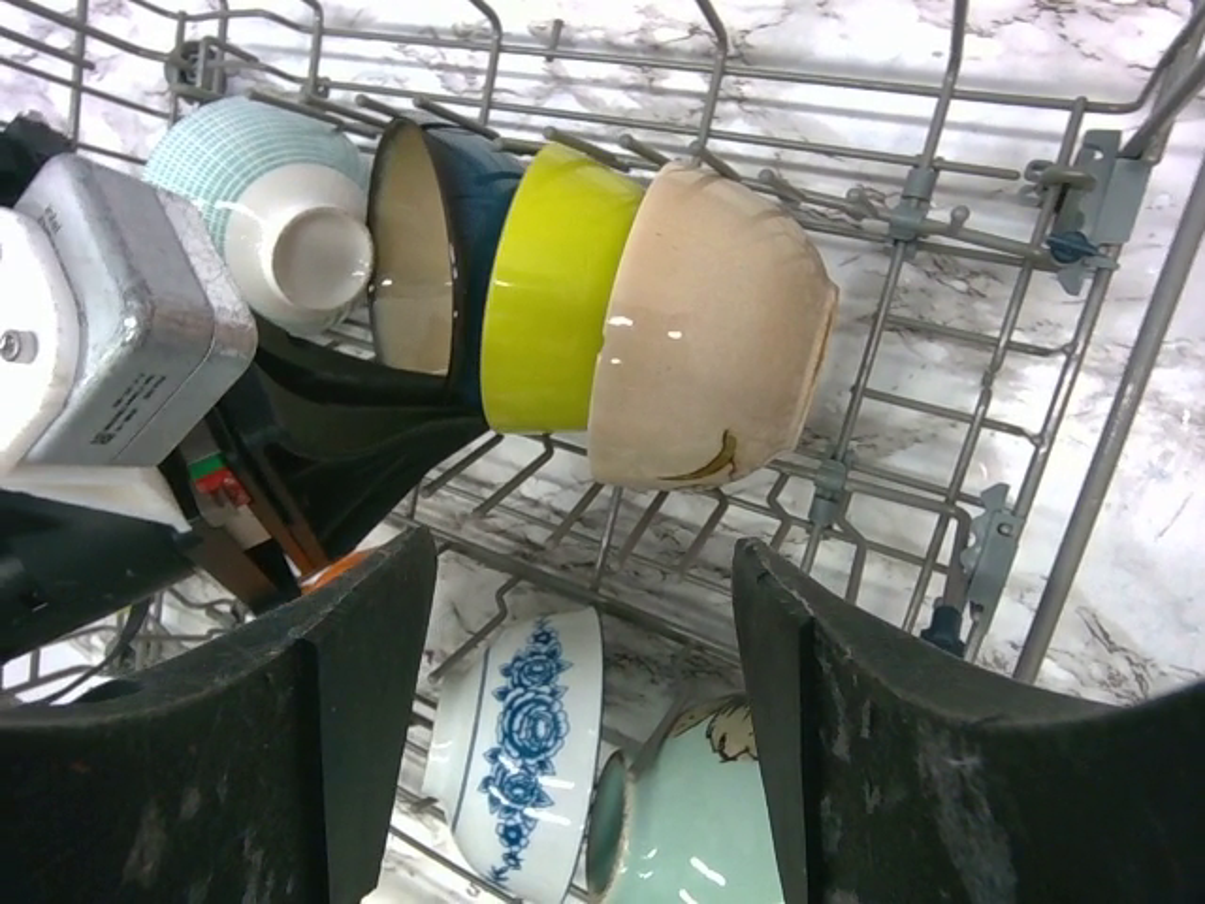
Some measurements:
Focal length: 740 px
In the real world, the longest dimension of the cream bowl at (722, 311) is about 9.8 centimetres.
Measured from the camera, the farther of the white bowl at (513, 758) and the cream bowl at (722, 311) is the white bowl.
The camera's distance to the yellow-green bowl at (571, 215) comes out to 24.6 centimetres.
